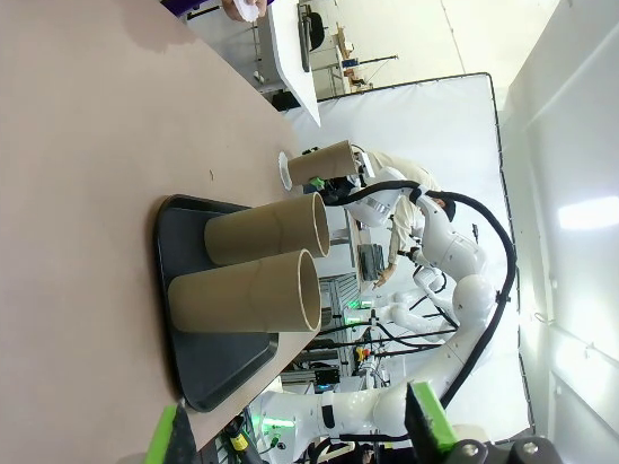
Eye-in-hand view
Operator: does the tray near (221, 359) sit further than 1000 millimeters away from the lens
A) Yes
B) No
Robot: B
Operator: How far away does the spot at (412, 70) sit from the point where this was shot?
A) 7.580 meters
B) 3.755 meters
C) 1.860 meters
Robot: B
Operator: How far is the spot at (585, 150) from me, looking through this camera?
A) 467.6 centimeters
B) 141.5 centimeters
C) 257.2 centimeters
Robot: C
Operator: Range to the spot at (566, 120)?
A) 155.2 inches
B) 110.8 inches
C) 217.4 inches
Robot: B
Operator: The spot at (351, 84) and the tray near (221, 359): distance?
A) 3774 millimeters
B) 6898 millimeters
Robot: A
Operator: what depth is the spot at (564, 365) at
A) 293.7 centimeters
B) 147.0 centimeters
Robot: A
